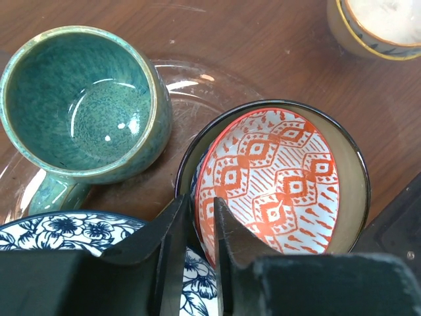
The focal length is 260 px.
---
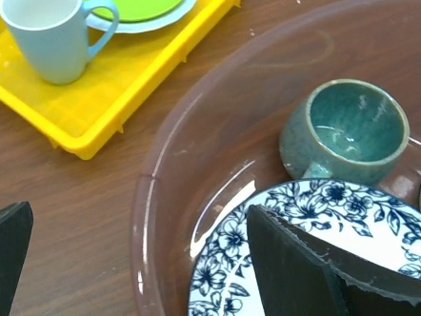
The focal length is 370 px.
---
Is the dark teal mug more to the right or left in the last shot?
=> right
